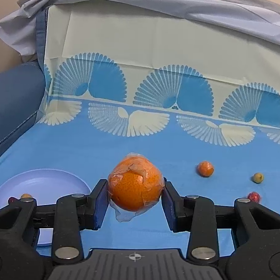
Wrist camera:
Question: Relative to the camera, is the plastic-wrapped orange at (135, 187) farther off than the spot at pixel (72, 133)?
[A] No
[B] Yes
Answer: A

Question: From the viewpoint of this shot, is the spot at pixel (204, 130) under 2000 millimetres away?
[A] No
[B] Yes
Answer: B

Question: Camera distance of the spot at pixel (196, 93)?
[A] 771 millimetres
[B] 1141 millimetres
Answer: A

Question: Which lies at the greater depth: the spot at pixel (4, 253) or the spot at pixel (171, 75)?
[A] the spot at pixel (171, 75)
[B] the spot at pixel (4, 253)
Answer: A

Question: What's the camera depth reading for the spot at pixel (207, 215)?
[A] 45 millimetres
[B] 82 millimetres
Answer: B

